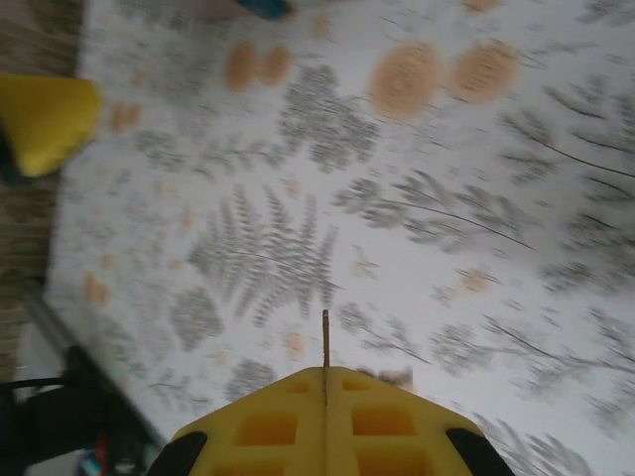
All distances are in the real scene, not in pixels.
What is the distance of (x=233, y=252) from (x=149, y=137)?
0.179 metres

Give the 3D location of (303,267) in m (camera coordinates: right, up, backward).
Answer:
(-0.011, -0.019, -0.246)

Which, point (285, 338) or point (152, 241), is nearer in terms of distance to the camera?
point (285, 338)

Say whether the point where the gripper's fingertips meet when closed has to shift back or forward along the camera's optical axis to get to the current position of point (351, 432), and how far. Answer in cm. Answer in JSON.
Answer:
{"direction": "back", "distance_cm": 3.0}

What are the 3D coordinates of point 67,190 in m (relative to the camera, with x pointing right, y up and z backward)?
(-0.344, 0.064, -0.523)

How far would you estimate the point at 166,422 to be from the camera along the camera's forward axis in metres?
0.338

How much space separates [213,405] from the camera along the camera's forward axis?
29.6cm

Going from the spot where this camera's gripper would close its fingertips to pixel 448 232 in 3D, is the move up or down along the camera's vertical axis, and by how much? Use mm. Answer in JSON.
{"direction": "up", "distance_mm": 38}

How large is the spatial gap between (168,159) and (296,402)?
0.333 metres

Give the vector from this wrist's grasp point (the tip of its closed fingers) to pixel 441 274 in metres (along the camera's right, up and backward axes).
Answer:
(0.058, 0.018, -0.096)

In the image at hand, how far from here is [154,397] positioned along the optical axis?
35.2cm

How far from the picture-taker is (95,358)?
43.8 centimetres

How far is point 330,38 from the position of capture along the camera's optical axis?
0.241 m

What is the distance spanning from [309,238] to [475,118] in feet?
0.381

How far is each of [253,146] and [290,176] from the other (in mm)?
46

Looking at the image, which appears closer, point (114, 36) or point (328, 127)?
point (328, 127)

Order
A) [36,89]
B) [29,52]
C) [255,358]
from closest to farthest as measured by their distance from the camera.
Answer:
[36,89], [255,358], [29,52]

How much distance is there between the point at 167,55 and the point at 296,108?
19.5 cm

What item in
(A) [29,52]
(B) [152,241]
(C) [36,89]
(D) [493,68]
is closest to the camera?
(D) [493,68]

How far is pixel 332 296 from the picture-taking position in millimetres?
230

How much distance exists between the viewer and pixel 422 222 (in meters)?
0.197

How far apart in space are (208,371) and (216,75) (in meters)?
0.238

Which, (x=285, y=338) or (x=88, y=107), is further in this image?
(x=285, y=338)

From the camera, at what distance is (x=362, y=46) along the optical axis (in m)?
0.225

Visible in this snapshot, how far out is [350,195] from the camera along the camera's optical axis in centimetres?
22.5

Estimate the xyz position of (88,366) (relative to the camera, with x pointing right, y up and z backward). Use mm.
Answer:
(-263, -146, -436)

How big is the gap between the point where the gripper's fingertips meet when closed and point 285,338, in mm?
164
